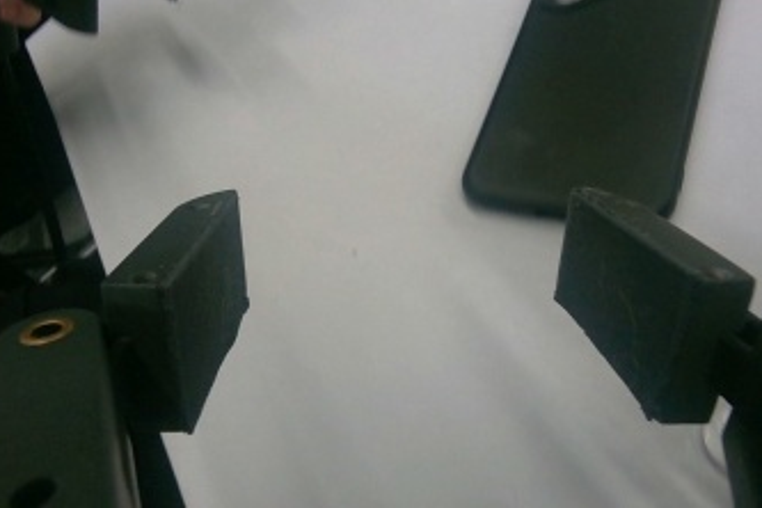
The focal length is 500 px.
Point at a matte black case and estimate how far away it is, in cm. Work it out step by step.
Position in the image: (591, 108)
Edge pixels: (508, 61), (696, 101)
Span in the image = √((696 − 508)² + (101 − 61)²) = 192 px
Physical span ≈ 7.6 cm
Depth = focal length × physical span / span in the image = 500 × 7.6 / 192 = 19.8 cm
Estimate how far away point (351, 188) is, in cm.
23.7
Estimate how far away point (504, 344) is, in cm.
17.5
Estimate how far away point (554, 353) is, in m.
0.167
